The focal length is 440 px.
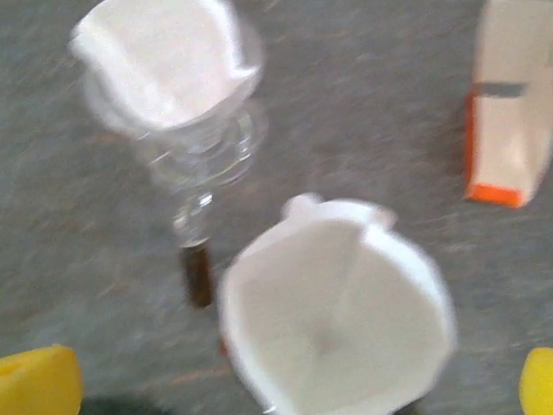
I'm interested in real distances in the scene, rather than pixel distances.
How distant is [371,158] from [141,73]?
261mm

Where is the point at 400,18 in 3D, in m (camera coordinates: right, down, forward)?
(0.151, -0.229, 0.526)

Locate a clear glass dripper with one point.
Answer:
[200,151]

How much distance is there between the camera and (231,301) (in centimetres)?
21.4

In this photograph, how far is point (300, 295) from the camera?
245 millimetres

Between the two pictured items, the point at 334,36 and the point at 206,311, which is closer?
the point at 206,311

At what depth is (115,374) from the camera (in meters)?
0.374

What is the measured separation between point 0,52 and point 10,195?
0.674 ft

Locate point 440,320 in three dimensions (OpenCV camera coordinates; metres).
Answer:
(0.076, 0.052, 0.201)

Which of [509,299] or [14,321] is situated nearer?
[509,299]

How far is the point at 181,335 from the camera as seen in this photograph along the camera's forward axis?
1.258 feet

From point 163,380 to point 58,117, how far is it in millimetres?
309

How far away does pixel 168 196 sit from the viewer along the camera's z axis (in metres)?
0.442

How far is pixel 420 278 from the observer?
0.688ft

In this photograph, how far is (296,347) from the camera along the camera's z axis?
0.254 m

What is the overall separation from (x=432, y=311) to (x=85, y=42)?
24.2cm

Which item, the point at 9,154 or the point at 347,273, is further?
the point at 9,154

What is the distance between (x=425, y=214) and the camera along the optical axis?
1.358 ft

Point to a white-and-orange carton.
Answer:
[517, 99]
